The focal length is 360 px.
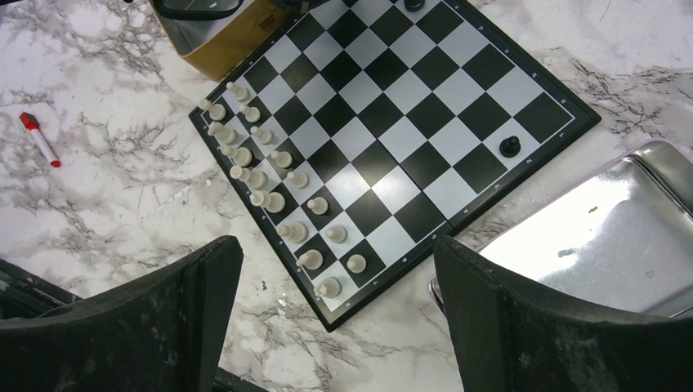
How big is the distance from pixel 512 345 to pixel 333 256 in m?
0.248

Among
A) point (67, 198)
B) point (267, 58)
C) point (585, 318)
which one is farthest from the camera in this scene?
point (67, 198)

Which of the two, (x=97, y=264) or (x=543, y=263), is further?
(x=97, y=264)

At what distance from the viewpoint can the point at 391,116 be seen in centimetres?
32.3

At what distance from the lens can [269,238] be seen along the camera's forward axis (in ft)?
1.128

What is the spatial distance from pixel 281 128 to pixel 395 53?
131mm

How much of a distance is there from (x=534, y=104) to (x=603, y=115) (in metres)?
0.057

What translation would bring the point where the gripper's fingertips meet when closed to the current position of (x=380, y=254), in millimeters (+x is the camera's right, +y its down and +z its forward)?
(33, 30, 158)

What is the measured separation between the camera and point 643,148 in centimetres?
24.1

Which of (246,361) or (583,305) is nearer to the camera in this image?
(583,305)

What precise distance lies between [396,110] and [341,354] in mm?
227

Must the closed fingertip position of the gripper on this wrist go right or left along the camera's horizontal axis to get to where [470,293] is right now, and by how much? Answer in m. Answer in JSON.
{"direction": "right", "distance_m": 0.041}

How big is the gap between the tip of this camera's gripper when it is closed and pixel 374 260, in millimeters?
165

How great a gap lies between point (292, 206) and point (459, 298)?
0.242m

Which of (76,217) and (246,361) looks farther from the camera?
(76,217)

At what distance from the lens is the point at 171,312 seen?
3.60 inches

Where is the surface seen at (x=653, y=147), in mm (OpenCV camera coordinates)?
(209, -35, 241)

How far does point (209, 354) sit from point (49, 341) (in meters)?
0.067

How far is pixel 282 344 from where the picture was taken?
1.116 ft

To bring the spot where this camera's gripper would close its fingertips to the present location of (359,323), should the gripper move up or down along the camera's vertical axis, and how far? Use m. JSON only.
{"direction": "down", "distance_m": 0.095}

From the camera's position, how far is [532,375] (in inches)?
2.74

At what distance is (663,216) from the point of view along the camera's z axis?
0.261 m

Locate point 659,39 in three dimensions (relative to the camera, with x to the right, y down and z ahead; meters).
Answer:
(0.250, -0.128, 0.282)

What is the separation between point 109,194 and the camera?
436mm

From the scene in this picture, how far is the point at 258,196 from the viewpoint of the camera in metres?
0.308

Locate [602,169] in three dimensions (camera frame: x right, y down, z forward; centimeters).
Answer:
(20.0, -2.3, 27.6)

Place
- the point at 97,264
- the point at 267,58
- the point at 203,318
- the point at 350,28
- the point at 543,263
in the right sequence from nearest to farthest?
1. the point at 203,318
2. the point at 543,263
3. the point at 350,28
4. the point at 267,58
5. the point at 97,264
